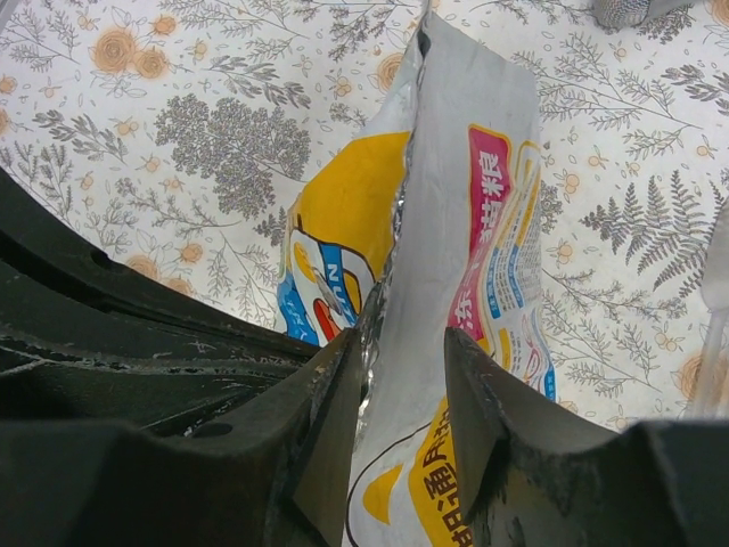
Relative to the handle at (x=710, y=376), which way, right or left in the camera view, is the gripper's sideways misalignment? Left
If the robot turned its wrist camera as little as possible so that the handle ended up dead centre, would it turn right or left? Right
